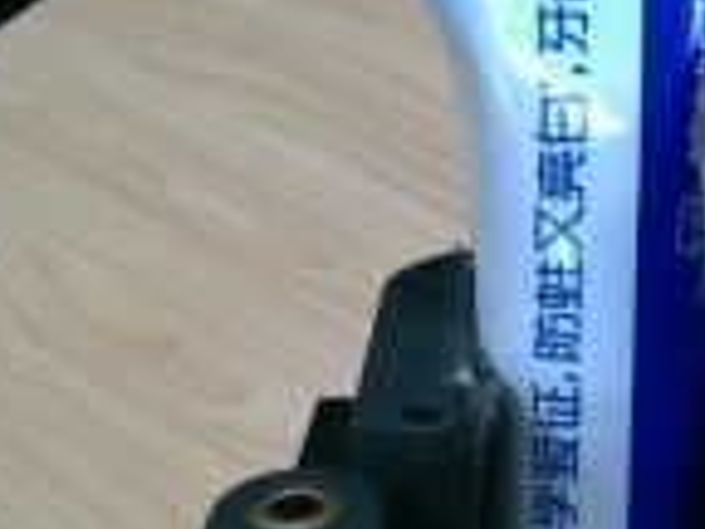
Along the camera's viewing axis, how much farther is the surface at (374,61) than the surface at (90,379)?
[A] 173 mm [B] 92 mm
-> B
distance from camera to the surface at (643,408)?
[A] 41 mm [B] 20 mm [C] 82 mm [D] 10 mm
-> C
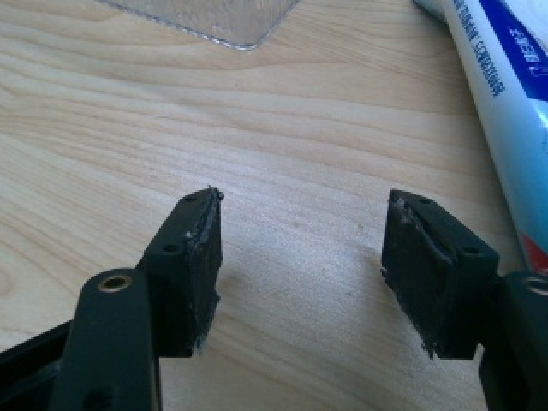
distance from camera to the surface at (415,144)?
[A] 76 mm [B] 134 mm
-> B
